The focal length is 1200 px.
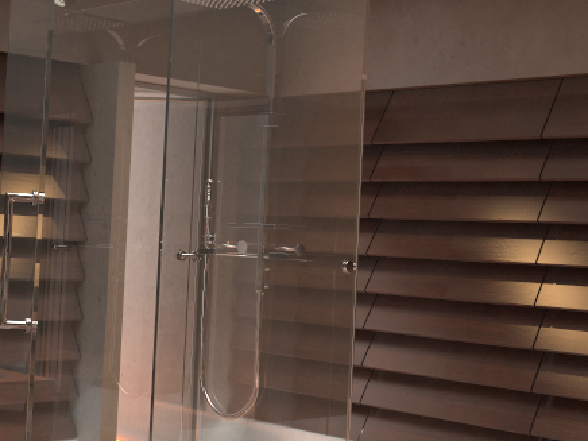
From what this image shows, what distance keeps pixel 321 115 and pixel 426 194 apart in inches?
79.6

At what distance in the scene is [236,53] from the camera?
3.77 m

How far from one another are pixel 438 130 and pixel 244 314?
7.82ft

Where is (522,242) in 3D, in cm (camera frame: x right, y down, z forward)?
(104, 10, 560)

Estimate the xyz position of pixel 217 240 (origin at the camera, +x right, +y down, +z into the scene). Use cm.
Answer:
(-24, 6, 373)

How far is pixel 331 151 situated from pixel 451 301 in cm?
201

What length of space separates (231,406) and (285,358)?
277 mm

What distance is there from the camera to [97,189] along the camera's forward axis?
14.7 ft

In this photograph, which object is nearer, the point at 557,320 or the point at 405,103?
the point at 557,320

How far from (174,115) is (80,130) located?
0.93 m

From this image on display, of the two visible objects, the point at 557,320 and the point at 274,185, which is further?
the point at 557,320

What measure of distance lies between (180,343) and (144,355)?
108cm

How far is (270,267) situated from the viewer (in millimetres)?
3904

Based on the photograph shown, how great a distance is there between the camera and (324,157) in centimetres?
408

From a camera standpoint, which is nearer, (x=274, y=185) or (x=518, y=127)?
(x=274, y=185)

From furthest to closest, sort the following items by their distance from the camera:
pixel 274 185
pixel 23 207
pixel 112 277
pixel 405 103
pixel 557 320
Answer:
pixel 405 103 → pixel 557 320 → pixel 112 277 → pixel 274 185 → pixel 23 207

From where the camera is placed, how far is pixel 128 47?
4.58m

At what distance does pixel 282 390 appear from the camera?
3959 millimetres

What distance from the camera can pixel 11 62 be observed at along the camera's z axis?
4.08m

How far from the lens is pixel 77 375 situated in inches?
175

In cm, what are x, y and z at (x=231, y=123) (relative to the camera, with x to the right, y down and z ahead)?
(-20, -31, 377)

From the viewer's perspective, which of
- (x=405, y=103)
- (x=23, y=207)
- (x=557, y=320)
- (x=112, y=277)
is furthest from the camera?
(x=405, y=103)

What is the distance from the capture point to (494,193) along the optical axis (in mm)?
5735
